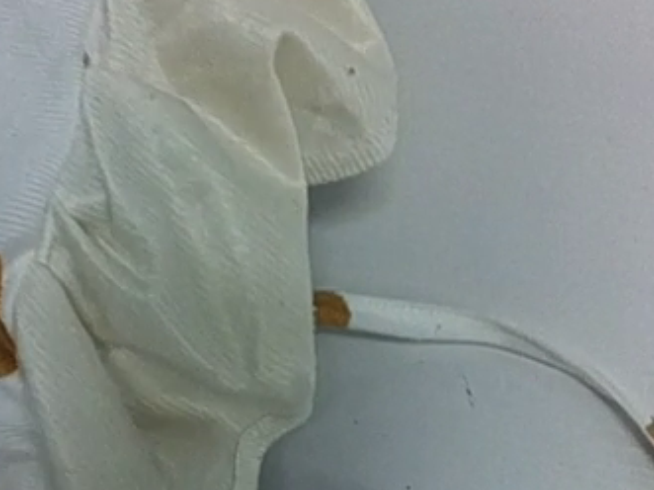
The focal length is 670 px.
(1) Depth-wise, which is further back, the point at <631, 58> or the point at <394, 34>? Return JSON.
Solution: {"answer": "point at <394, 34>"}
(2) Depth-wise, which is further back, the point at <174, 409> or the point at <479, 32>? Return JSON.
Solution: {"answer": "point at <479, 32>"}
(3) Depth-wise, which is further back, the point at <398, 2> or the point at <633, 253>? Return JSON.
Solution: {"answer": "point at <398, 2>"}
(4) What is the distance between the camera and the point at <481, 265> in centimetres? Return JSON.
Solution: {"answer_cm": 22.1}
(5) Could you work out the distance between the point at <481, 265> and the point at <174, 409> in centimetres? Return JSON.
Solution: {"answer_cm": 11.8}
